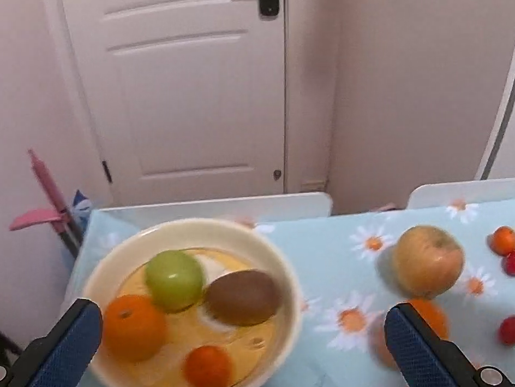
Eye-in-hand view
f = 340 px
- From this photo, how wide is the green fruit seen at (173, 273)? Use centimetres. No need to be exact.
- 5 cm
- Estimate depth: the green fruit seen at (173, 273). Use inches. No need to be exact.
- 11 in
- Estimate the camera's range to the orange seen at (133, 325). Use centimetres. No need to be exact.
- 24 cm
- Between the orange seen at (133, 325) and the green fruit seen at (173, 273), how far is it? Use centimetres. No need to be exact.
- 6 cm
